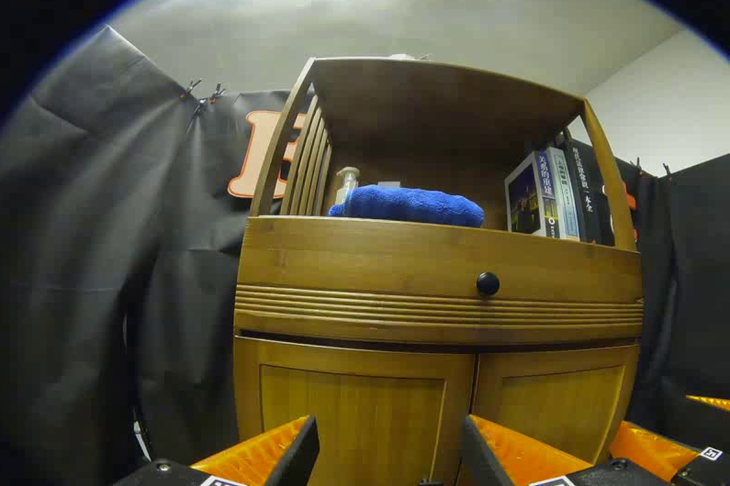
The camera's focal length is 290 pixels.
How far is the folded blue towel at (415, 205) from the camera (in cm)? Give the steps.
Physical size ≈ 16.9 cm
Opposite edges: (345, 200), (483, 210)
Size in the image = √((483 − 345)² + (210 − 200)²) = 138 px
Distance from the camera = focal length × physical size / size in the image = 290 × 16.9 / 138 = 35.5 cm
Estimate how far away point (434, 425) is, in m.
0.293
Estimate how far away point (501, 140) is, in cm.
59.7
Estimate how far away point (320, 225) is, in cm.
30.1
